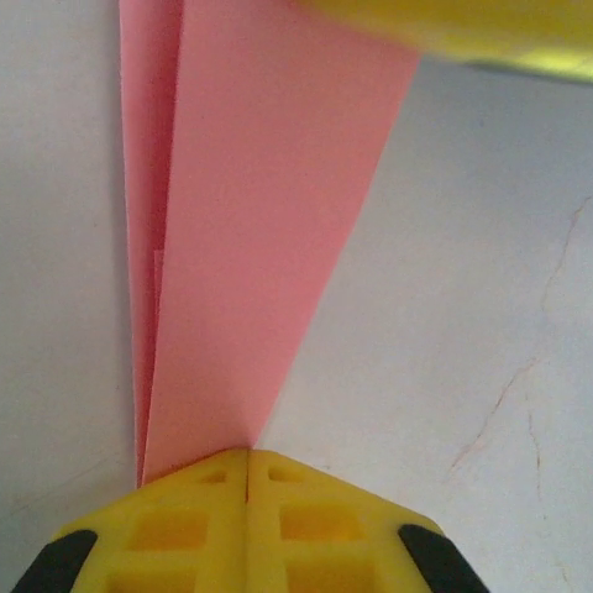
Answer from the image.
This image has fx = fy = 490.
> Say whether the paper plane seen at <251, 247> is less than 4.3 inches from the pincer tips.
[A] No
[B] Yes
B
